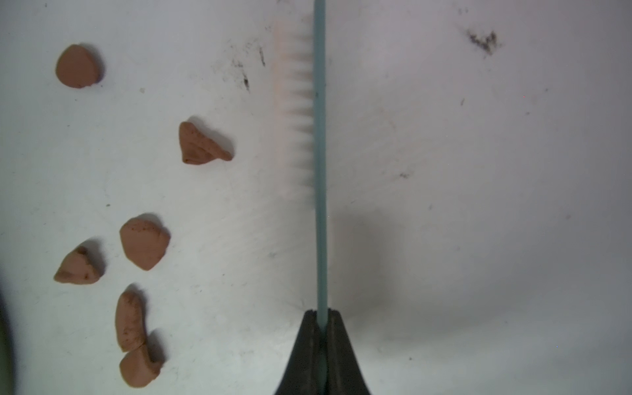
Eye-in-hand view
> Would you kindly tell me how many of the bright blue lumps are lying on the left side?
None; the lumps there are brown
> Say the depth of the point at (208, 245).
0.114m
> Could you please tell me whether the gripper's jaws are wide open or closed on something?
Closed on something
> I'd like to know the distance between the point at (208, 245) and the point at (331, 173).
0.072m
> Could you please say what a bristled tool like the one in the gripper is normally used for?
Sweeping or scrubbing
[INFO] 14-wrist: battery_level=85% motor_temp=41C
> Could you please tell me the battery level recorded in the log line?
The battery level recorded is 85%.
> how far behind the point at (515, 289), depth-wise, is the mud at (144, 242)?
0.022m
